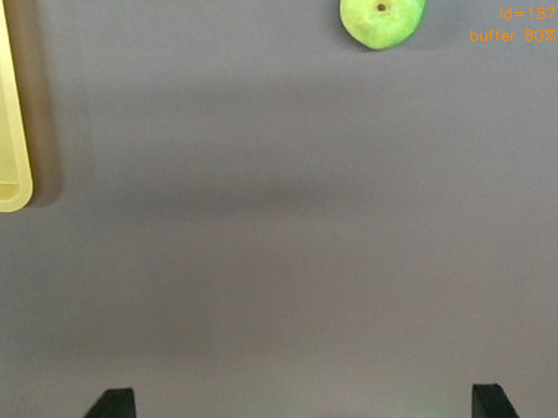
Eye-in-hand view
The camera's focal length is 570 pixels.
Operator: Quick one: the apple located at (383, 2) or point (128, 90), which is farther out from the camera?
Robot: Point (128, 90).
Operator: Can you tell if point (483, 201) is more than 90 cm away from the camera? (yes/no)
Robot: No.
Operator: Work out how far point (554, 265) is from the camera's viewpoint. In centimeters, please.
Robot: 60.7 cm.
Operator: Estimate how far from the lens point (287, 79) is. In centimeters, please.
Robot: 58.6 cm.
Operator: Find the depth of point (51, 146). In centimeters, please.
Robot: 65.7 cm.
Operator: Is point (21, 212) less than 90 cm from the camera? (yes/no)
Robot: Yes.
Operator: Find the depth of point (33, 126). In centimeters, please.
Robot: 65.3 cm.
